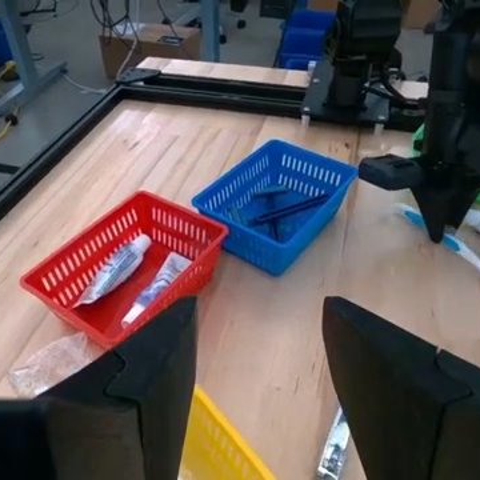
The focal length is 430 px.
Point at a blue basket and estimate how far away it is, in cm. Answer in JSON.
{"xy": [280, 166], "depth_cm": 50.7}
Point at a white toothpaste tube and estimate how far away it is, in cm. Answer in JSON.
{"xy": [120, 266], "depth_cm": 40.3}
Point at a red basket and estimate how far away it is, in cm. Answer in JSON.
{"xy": [186, 234], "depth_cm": 42.1}
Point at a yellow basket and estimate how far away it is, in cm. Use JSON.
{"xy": [218, 458], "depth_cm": 26.7}
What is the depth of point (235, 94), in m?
0.69
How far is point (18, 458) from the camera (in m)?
0.04
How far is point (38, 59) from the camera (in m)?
3.04
